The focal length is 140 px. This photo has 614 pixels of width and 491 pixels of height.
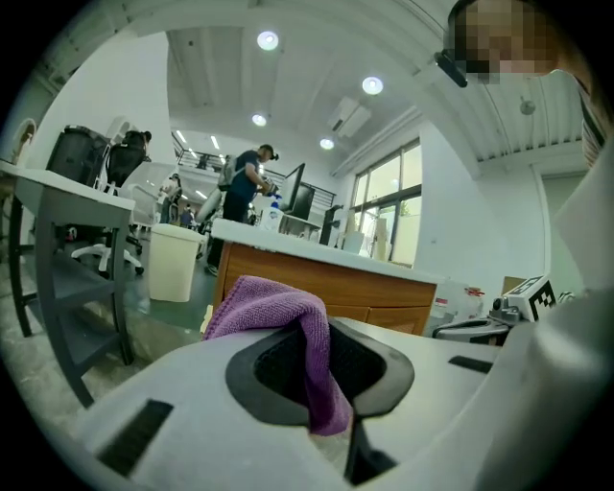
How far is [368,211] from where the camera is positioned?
4889mm

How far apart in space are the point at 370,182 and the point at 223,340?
6064 mm

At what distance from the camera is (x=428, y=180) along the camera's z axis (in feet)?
8.509

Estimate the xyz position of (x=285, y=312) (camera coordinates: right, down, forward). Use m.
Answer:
(-0.016, 0.040, 0.081)

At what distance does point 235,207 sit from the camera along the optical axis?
138.1 centimetres

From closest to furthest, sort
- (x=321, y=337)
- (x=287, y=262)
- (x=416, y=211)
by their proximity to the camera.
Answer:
(x=321, y=337) < (x=287, y=262) < (x=416, y=211)

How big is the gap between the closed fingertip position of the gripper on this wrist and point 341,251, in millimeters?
138

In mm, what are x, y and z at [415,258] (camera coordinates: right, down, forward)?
(2168, 263, 2649)

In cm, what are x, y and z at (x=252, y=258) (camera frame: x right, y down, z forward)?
(-8.6, 1.8, 20.3)

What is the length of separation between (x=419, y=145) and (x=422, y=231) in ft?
9.137

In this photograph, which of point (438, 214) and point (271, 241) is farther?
point (438, 214)

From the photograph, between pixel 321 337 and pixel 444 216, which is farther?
pixel 444 216

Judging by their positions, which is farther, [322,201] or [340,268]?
[322,201]

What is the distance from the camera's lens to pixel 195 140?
454.9 cm

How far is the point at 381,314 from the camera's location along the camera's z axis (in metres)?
0.294

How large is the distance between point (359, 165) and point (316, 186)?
2.153 meters

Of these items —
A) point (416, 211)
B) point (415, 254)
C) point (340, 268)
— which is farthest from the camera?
point (416, 211)

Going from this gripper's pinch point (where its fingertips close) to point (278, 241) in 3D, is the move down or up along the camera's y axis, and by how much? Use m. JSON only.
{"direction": "up", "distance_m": 0.060}

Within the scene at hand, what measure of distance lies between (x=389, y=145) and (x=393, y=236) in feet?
10.549

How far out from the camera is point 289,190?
1263 millimetres

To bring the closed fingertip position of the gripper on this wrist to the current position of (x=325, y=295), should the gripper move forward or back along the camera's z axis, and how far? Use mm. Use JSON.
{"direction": "forward", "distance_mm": 135}

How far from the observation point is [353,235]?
60.9 cm

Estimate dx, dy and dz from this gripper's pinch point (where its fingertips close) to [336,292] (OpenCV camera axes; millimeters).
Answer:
(36, 29, 142)

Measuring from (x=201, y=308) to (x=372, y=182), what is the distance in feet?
19.263

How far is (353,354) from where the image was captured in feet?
0.219

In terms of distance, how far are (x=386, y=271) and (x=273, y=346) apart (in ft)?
0.876

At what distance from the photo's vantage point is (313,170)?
632.2 centimetres
